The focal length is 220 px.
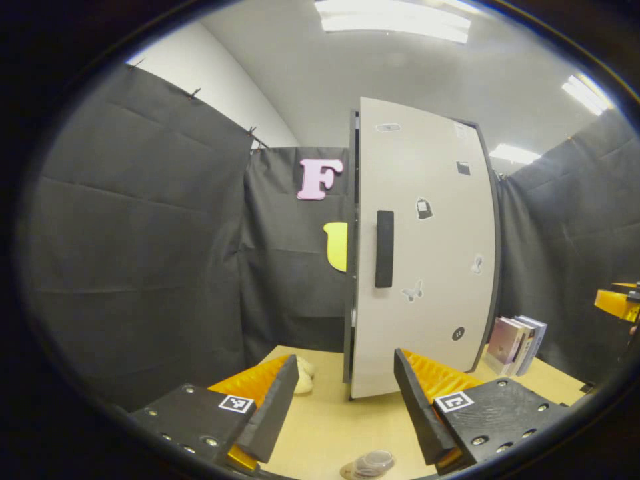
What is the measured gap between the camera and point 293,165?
138.1 cm

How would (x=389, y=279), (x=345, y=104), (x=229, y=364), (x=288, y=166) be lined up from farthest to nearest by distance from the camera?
(x=345, y=104), (x=288, y=166), (x=229, y=364), (x=389, y=279)

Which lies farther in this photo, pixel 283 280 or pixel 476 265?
pixel 283 280

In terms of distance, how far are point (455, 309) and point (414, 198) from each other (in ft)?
0.939

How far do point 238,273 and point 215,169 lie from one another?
2.301 feet

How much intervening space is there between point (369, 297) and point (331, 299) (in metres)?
0.792

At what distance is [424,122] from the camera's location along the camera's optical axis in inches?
15.53

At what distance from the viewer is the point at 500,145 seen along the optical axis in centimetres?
204.4

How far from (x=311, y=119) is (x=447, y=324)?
3.072m

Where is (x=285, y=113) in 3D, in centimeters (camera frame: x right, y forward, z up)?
(-52.5, 243.3, 196.8)

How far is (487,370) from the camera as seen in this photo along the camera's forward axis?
45.9 cm

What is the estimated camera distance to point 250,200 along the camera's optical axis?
4.205ft

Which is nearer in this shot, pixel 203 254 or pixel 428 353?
pixel 428 353

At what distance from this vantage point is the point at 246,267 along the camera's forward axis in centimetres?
117.4

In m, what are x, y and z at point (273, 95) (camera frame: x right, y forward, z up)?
(-0.631, 2.039, 2.037)

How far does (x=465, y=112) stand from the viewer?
1712mm

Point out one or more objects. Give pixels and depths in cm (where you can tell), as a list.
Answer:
- coaster (375, 463)
- tabletop (340, 427)
- cabinet door (421, 247): 37.3 cm

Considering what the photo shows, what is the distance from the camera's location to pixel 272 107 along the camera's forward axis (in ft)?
7.237
